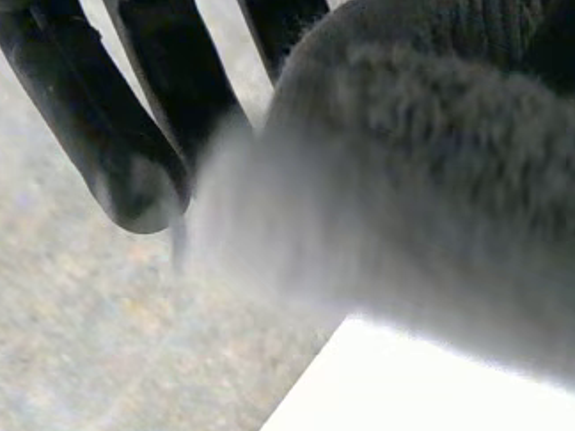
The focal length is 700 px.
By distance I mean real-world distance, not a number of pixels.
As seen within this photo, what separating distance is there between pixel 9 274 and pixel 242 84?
0.255 m

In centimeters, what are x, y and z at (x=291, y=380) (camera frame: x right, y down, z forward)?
(0.5, 15.5, 65.4)

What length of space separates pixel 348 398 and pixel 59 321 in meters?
0.252

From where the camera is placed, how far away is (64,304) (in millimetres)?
603

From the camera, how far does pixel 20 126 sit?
0.591 meters

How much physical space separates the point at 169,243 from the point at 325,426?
208mm

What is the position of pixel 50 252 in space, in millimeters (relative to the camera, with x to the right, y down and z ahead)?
(-197, 31, 599)

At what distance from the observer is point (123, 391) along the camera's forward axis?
24.30 inches

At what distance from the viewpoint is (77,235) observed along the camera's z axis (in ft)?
1.982

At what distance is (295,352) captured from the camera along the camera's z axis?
0.654 m

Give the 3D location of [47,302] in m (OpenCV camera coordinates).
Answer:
(-0.201, 0.073, 0.600)

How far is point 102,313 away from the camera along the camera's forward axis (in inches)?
24.05

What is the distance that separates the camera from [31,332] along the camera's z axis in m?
0.597

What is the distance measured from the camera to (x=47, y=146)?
23.47 inches

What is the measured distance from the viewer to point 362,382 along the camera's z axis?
54.5 centimetres
